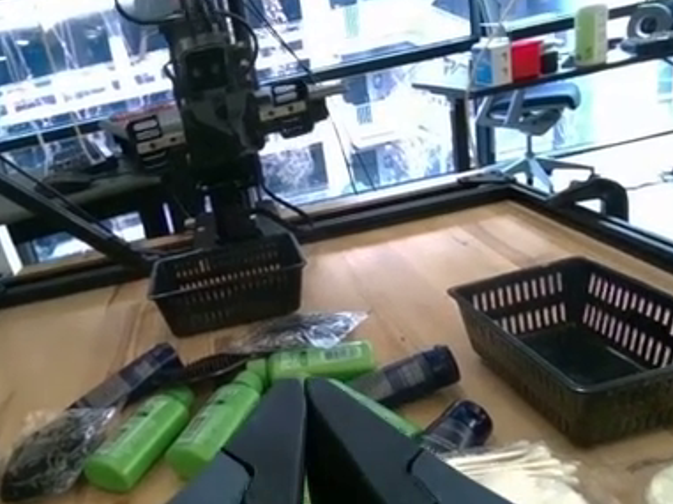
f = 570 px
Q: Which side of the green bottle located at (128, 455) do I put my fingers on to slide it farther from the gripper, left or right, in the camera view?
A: right
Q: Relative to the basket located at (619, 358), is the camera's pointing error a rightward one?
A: no
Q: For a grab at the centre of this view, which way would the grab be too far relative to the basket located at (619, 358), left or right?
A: left
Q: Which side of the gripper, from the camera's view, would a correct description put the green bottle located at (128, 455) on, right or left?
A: left
